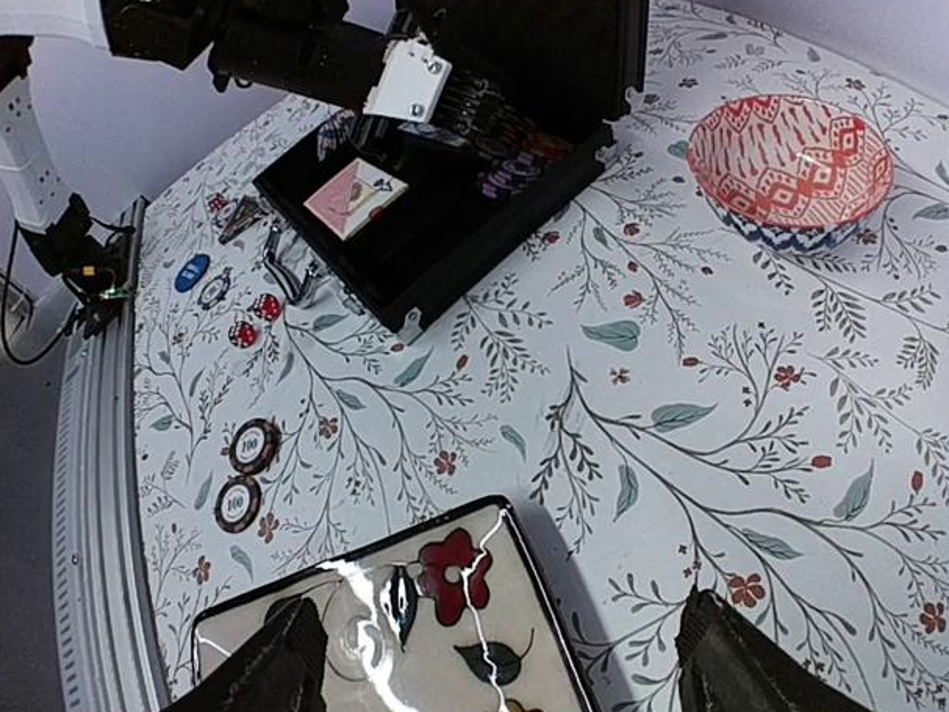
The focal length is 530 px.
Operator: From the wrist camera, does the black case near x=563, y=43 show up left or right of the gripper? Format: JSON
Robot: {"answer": "right"}
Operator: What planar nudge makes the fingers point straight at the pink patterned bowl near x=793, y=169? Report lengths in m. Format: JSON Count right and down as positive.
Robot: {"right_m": 0.19, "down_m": -0.07}
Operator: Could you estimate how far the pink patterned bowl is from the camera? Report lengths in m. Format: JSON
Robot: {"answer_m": 0.28}
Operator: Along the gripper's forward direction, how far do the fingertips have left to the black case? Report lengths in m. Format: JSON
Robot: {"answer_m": 0.34}
